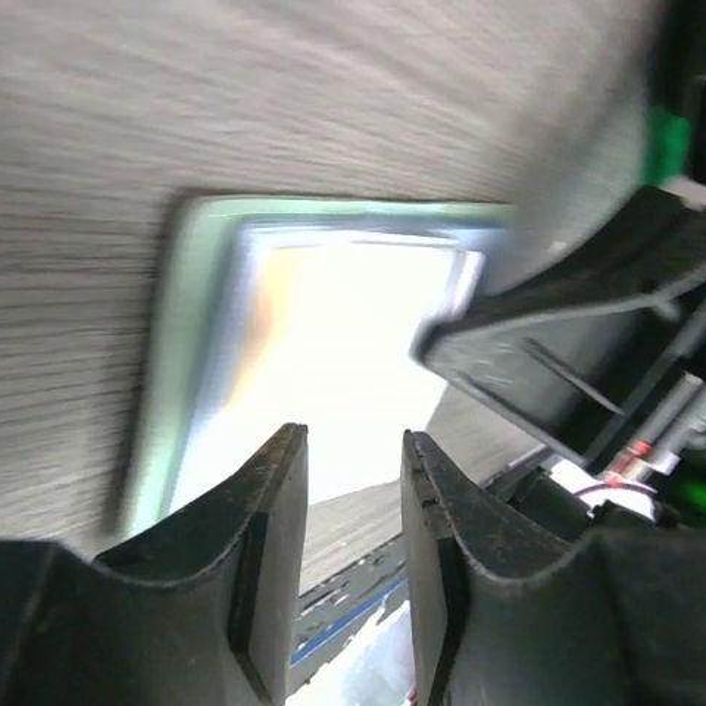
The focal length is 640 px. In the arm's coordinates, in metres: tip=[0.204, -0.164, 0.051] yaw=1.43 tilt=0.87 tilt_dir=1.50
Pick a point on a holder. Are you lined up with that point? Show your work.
Holder: pixel (166, 339)
Where the gripper would land if lowered vertically: (243, 358)
Gap right in the image: about -0.019 m
Gap up in the image: about 0.022 m
Image right, in the arm's axes = (cos(yaw), sin(yaw)) = (cos(1.43), sin(1.43)) = (0.140, 0.990)
Image up, in the arm's axes = (-sin(yaw), cos(yaw)) = (-0.990, 0.140)
Move = gap right * image right + gap up * image up = -0.019 * (0.140, 0.990) + 0.022 * (-0.990, 0.140) = (-0.024, -0.016) m
Goal = tip + move = (0.204, -0.164) + (-0.024, -0.016) = (0.180, -0.180) m
Distance to move = sqrt((-0.024)^2 + (-0.016)^2) = 0.029 m
Lined up (within 0.02 m)? 0.029 >= 0.02, so no
